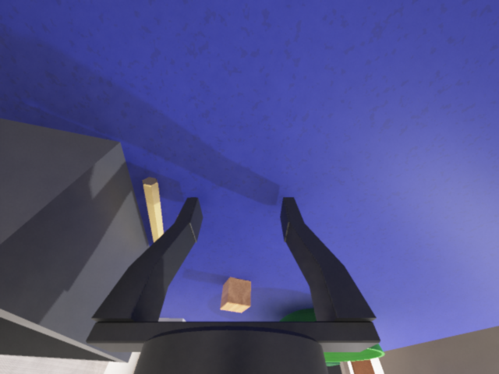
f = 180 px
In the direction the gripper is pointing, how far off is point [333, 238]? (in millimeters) Around 5 millimeters forward.
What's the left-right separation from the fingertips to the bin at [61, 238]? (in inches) 2.7 inches left.
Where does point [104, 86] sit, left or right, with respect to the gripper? Left, no doubt.
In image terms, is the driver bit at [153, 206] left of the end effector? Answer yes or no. Yes.
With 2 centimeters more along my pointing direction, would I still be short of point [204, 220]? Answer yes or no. No.
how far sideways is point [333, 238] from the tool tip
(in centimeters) Roughly 7.5 centimeters right.
